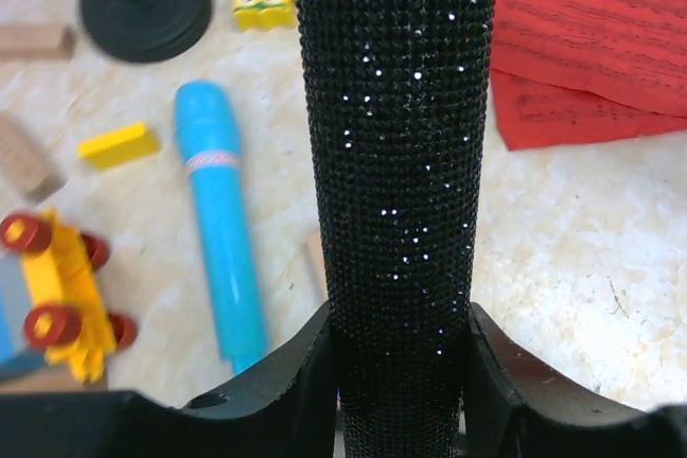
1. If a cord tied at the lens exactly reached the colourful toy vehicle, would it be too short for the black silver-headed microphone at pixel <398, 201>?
no
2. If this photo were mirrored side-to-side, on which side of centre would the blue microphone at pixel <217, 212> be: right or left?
right
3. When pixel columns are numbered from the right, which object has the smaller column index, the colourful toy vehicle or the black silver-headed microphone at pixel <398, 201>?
the black silver-headed microphone
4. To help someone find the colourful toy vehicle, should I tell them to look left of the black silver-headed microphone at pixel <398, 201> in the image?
yes
